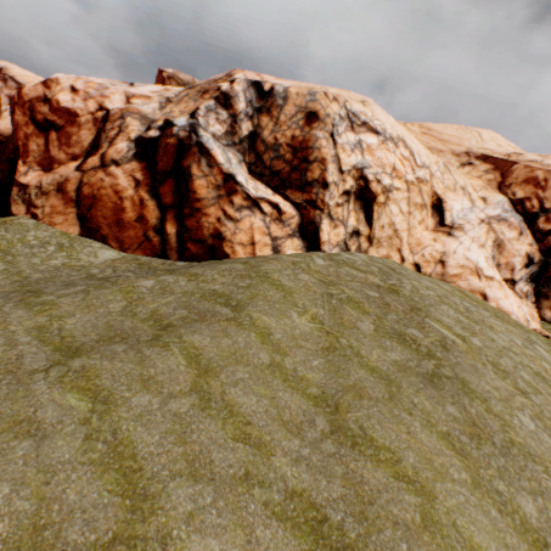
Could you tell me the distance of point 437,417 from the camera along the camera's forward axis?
1333cm

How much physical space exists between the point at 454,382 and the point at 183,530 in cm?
1142

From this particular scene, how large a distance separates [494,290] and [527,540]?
2407cm

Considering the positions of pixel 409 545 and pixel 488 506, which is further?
pixel 488 506

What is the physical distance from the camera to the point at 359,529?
8542 millimetres

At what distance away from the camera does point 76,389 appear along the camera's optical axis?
1072 cm

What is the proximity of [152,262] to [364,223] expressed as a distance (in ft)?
47.1

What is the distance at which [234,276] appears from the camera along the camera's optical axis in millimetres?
19550

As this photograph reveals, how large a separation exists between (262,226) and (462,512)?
17.9m

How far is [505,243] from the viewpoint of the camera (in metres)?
34.1

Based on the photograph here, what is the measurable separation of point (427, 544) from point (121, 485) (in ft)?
22.1

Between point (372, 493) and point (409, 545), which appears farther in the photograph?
point (372, 493)

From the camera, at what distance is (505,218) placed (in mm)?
35141

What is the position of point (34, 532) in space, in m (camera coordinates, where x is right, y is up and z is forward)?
(-4.34, -4.62, 7.17)

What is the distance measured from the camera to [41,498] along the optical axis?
25.4 feet

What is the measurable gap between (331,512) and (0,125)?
41.0m

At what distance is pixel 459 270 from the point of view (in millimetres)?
30653

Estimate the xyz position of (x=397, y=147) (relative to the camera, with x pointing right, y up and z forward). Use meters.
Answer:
(8.96, 9.41, 28.32)

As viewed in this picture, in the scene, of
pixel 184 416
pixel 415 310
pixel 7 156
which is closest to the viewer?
pixel 184 416

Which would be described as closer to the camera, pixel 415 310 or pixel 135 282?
pixel 135 282

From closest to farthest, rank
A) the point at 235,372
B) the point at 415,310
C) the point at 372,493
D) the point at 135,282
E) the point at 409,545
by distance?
1. the point at 409,545
2. the point at 372,493
3. the point at 235,372
4. the point at 135,282
5. the point at 415,310

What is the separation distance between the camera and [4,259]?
72.0 ft

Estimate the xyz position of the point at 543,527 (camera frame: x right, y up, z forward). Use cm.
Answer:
(744, -698, 1095)
